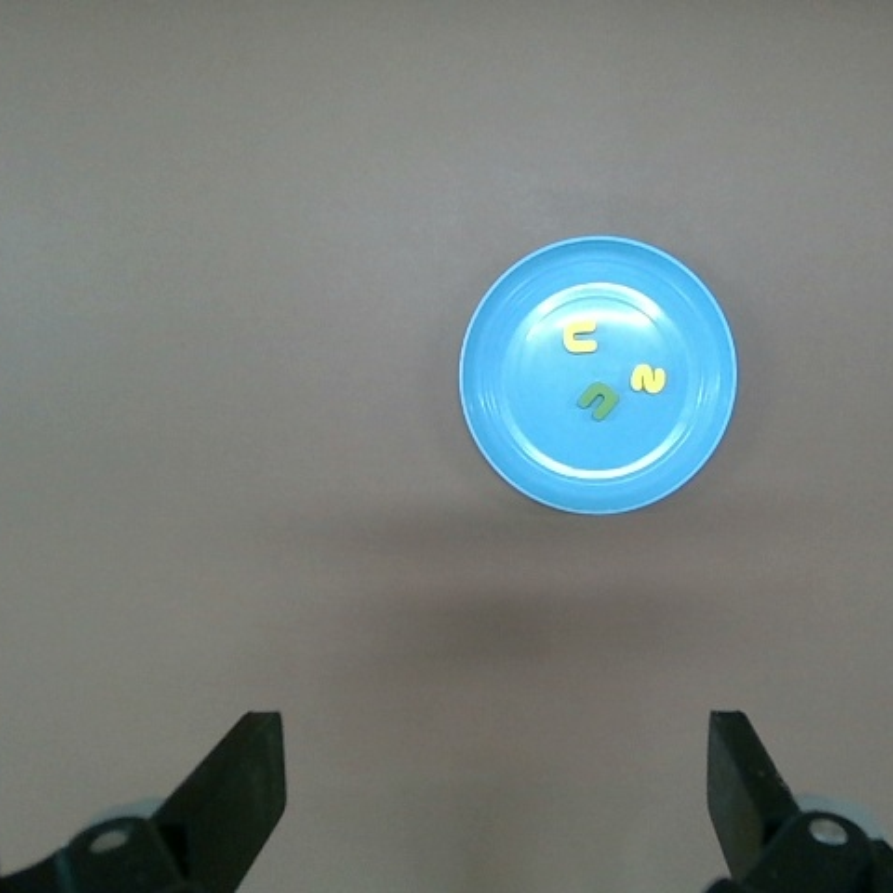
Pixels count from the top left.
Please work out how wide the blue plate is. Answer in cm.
19.6 cm

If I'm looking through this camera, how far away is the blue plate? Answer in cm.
53.1 cm

